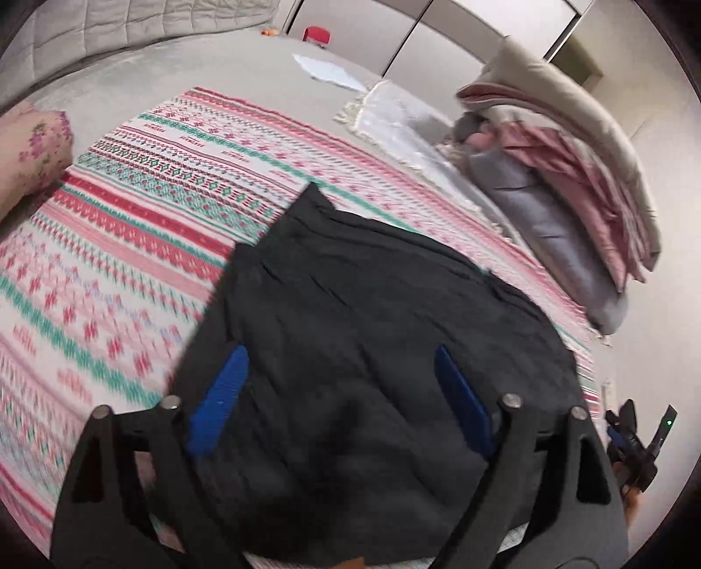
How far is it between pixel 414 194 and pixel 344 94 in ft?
1.208

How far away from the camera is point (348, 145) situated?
404 millimetres

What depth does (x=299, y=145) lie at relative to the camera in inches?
13.75

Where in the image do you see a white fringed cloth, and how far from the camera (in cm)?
(394, 118), 58.7 cm

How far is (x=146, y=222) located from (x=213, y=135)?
165 mm

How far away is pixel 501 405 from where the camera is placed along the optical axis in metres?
0.068

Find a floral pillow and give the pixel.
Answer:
(35, 153)

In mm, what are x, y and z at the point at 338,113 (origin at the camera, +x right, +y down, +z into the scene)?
(-3, -337, 465)

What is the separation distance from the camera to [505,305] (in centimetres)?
32.0

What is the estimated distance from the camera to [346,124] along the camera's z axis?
44.6 centimetres

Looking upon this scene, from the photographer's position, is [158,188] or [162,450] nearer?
[162,450]

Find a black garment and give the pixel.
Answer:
[373,307]

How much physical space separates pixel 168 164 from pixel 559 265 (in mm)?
888

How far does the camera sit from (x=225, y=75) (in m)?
0.390

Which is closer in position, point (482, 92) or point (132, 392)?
point (132, 392)

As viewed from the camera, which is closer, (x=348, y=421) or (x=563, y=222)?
(x=348, y=421)

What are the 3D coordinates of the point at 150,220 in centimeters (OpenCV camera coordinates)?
(-17.3, -5.6, 19.7)

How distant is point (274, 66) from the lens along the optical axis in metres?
0.505

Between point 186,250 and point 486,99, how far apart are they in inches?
26.28

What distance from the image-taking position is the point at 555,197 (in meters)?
0.486
